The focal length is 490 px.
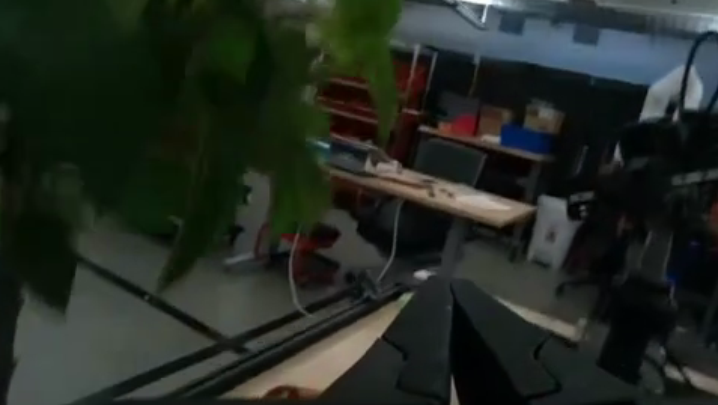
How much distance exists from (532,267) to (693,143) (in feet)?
13.92

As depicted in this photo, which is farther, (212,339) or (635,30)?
(635,30)

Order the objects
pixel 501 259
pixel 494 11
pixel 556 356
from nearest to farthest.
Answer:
pixel 556 356 → pixel 501 259 → pixel 494 11

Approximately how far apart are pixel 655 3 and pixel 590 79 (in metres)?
0.82

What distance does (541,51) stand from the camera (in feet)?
16.22

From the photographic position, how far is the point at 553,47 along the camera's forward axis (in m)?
4.90

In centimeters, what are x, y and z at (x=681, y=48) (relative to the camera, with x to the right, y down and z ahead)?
(309.8, -148.2, 443.4)

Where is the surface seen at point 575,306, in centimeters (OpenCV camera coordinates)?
(168.5, 80.6, 361.0)

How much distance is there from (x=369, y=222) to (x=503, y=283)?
1.42m

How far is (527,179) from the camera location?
4707mm

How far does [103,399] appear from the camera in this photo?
1.80m

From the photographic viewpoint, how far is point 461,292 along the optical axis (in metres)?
0.09

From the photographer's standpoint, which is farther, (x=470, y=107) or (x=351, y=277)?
(x=470, y=107)

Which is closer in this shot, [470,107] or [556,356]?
[556,356]

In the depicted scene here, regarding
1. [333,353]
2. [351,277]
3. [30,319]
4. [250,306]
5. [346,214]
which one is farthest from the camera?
[346,214]

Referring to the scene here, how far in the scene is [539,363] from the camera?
6.4 cm

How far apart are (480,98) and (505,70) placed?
0.38 meters

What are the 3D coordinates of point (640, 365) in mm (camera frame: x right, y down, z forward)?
(406, 234, 656)

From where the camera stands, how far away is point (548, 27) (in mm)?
4922

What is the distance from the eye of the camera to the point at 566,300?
3.74 m

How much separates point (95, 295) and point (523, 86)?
4.23 meters

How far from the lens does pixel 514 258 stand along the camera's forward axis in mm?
4713

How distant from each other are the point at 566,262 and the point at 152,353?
12.385 feet
